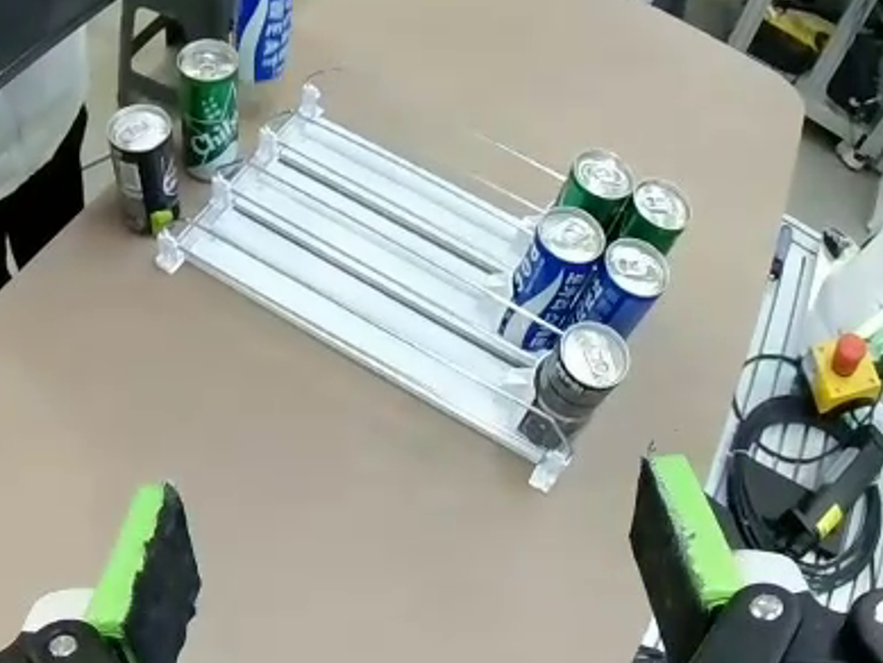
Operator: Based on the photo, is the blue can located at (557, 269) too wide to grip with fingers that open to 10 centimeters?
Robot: No.
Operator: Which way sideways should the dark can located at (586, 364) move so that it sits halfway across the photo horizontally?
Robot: left
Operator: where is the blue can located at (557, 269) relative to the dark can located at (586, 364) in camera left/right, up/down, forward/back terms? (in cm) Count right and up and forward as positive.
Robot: (-1.2, 6.5, 3.9)
